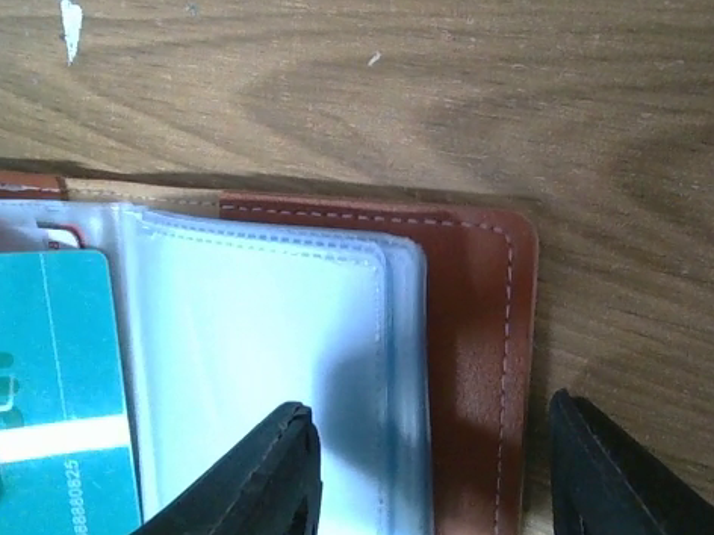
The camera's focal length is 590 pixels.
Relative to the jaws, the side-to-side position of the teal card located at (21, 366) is 0.084 meters left.
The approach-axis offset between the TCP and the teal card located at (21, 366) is 0.024 meters.
